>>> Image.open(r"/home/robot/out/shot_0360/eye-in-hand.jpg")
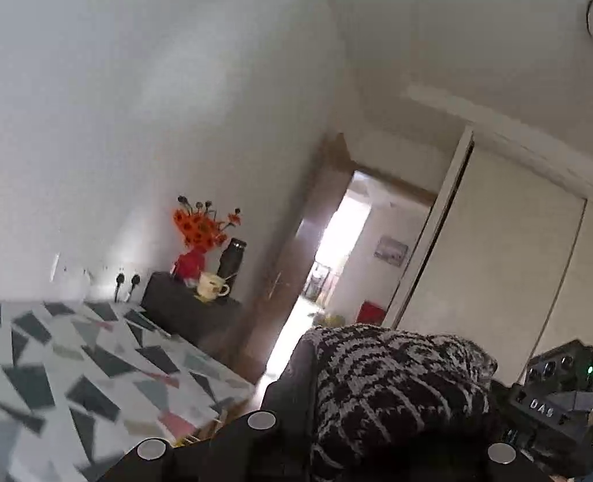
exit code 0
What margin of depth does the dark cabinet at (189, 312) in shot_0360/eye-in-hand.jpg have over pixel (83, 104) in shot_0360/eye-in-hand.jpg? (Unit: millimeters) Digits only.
383
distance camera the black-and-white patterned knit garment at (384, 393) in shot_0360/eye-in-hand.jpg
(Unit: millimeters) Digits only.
73
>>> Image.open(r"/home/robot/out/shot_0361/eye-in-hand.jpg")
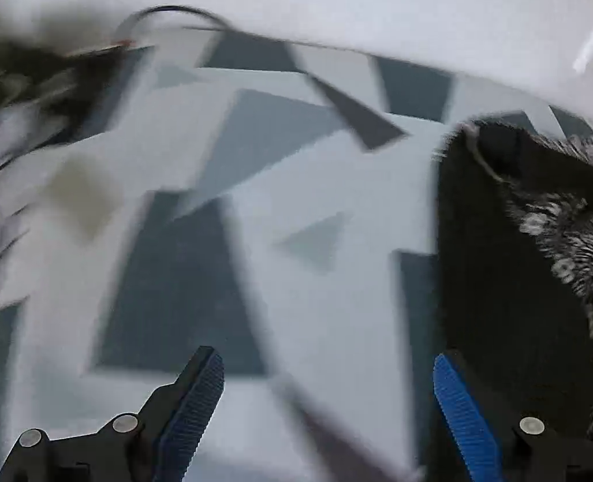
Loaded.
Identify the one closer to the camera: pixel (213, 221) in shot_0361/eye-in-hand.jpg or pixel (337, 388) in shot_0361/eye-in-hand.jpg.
pixel (337, 388) in shot_0361/eye-in-hand.jpg
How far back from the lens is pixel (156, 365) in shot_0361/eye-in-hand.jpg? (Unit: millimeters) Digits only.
174
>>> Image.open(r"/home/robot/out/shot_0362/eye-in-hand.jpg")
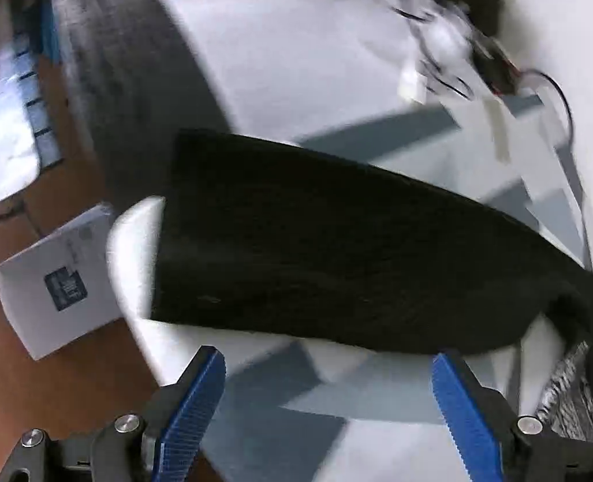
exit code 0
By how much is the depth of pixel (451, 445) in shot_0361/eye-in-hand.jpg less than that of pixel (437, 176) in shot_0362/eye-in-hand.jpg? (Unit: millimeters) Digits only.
62
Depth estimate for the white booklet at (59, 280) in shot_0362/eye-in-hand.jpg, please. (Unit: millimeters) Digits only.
576
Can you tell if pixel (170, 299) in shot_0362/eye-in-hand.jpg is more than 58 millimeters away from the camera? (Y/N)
Y
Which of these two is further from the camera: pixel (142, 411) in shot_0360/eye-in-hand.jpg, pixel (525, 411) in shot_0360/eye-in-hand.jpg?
pixel (142, 411) in shot_0360/eye-in-hand.jpg
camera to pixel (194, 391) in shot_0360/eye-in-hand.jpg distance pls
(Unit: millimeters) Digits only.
813
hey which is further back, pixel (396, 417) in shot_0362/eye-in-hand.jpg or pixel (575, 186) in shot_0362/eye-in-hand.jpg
pixel (575, 186) in shot_0362/eye-in-hand.jpg
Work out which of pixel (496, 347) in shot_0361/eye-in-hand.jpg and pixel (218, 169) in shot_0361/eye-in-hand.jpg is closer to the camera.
pixel (496, 347) in shot_0361/eye-in-hand.jpg
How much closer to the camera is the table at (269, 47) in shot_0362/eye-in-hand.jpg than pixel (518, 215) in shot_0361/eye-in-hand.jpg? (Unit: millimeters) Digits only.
43
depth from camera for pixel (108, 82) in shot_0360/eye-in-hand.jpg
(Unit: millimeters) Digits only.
773
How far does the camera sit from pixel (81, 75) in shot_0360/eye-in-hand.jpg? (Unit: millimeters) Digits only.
692
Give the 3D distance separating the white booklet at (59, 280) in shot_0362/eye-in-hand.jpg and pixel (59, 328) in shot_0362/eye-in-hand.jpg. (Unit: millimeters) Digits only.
93
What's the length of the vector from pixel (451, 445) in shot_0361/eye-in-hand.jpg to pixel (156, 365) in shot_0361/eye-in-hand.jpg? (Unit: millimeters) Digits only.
169
